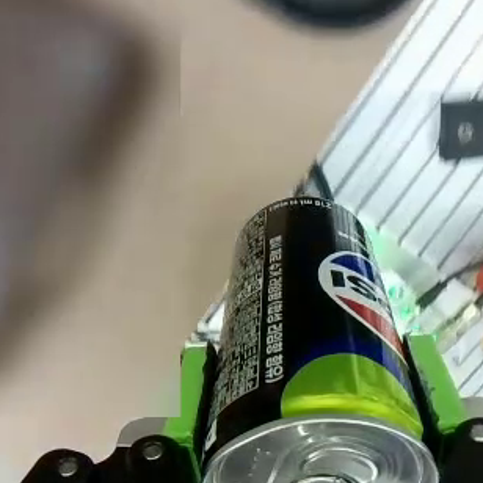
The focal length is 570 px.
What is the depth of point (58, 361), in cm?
38.7
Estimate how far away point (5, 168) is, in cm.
32.5
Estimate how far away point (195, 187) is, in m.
0.355
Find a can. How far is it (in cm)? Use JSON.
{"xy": [319, 466], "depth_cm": 10.2}
